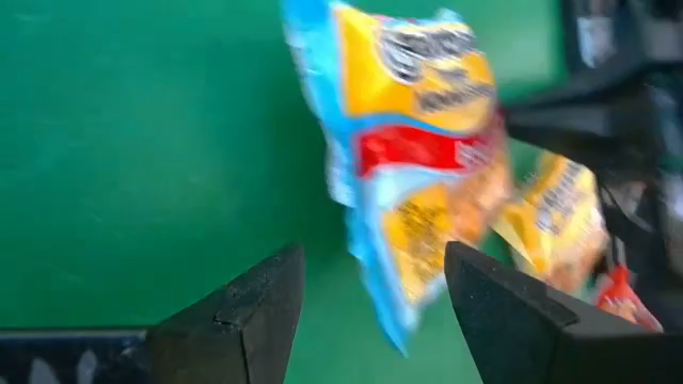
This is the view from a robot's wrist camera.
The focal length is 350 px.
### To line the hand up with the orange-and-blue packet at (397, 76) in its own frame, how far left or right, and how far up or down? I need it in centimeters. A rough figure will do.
Right: 1 centimeter / up: 5 centimeters

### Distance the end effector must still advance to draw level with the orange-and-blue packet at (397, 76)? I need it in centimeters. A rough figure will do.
3 centimeters

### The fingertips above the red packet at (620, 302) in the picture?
Yes

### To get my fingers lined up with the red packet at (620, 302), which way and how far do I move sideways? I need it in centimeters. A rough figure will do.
Right: 25 centimeters

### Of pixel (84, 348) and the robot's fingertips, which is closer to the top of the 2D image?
The robot's fingertips

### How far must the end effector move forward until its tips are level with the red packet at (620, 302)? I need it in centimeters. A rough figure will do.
17 centimeters

